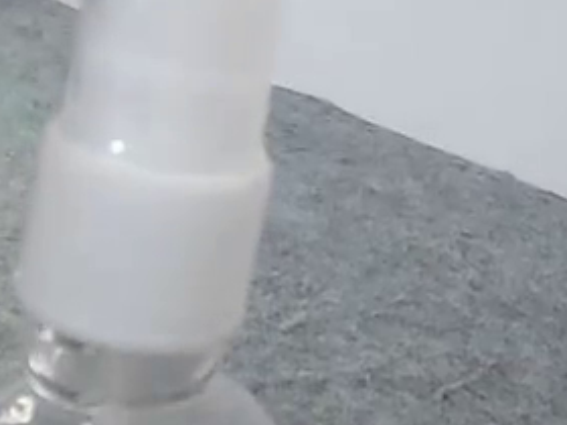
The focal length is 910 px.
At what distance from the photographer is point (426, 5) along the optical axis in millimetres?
484

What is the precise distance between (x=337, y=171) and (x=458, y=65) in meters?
0.084

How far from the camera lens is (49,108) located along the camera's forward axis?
0.479m

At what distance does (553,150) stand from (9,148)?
0.267 m

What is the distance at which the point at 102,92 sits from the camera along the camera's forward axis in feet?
0.285

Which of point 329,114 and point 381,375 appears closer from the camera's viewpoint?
point 381,375

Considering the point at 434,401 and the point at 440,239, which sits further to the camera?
the point at 440,239

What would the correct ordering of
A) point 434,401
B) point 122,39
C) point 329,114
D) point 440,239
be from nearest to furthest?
1. point 122,39
2. point 434,401
3. point 440,239
4. point 329,114

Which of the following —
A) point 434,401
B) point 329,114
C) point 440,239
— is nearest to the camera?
point 434,401

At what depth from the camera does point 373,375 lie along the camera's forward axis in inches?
12.84

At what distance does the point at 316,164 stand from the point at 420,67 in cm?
8.2

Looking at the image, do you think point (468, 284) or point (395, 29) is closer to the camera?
point (468, 284)

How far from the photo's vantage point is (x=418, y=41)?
492mm

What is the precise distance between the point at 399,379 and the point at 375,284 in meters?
0.059

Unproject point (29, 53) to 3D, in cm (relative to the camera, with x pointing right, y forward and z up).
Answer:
(-15.2, 54.1, 9.6)

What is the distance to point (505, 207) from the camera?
0.453 meters

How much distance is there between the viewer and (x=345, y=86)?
52.6 cm

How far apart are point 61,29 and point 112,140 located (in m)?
0.522

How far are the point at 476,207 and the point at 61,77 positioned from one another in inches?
9.43

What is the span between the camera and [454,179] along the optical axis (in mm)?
472

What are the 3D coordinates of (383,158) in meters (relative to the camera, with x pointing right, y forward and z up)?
(0.051, 0.481, 0.027)

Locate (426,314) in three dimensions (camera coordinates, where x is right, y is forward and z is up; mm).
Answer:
(55, 364, -40)

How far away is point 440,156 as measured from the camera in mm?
493
